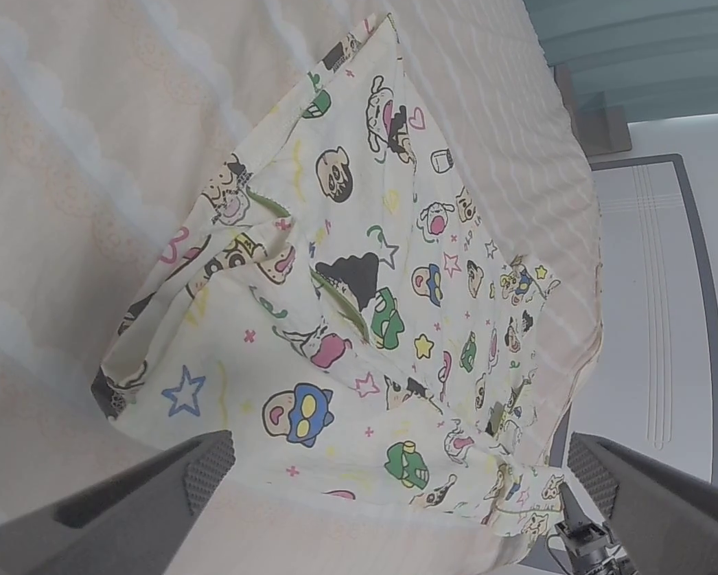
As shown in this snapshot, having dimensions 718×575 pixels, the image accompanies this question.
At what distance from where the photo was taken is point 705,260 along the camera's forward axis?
81.1 centimetres

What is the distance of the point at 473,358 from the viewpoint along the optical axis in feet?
1.38

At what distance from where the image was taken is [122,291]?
14.5cm

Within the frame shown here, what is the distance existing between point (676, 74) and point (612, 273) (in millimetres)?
1044

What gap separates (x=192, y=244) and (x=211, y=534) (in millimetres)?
156

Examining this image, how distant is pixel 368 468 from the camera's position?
25.4cm

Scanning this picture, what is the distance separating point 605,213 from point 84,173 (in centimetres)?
145.3

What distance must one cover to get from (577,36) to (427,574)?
1786 millimetres

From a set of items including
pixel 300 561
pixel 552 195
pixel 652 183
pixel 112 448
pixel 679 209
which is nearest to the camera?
pixel 112 448

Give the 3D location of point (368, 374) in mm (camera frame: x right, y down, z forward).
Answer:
(6, 59, 239)

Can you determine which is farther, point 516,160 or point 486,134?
point 516,160

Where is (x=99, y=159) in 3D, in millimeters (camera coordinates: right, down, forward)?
(-117, -55, 135)

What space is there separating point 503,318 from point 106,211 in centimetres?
47.2

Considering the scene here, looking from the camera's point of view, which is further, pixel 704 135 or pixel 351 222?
pixel 704 135

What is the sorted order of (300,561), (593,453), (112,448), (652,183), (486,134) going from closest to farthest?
(593,453)
(112,448)
(300,561)
(486,134)
(652,183)

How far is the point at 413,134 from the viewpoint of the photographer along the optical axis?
31.7 centimetres

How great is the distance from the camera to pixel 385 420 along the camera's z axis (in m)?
0.27

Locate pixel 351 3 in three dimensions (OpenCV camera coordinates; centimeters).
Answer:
(-1.2, -24.2, 25.3)

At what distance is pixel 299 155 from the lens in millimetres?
212

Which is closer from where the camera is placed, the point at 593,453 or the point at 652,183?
the point at 593,453

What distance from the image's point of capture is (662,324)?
81.7cm

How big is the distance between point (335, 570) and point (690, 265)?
49.34 inches

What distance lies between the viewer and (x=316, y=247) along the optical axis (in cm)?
22.6
